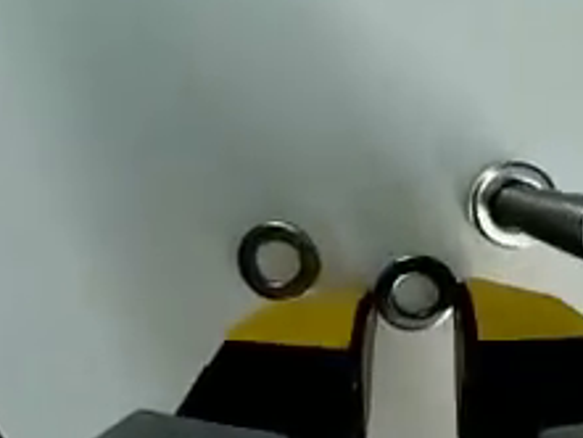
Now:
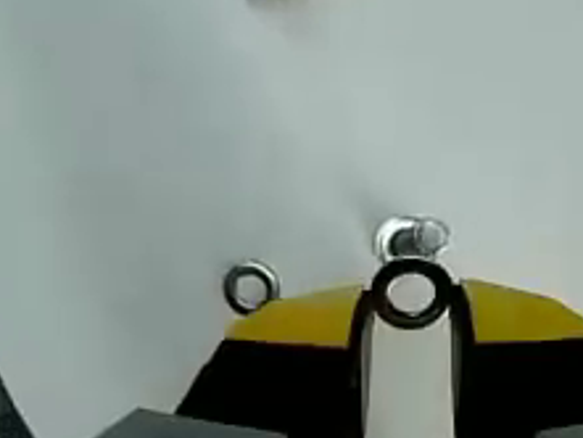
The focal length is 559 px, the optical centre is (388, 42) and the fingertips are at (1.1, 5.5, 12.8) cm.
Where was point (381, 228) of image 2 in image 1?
[476, 177]
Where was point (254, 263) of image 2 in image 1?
[281, 223]
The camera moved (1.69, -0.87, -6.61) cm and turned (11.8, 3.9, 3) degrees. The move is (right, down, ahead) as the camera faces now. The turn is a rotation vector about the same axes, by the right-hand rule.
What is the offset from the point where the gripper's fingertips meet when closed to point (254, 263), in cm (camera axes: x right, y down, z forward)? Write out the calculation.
Match in image 1: (281, 223)
Lens distortion: too large to triangulate
Estimated depth ≈ 18.1 cm
Right of the camera ≈ -4.7 cm
Down from the camera ≈ 7.7 cm
Offset = (right, down, depth) − fingertips = (-4.7, 7.7, 18.1) − (1.1, 5.5, 12.8) = (-5.8, 2.2, 5.3) cm
Between the fingers? no
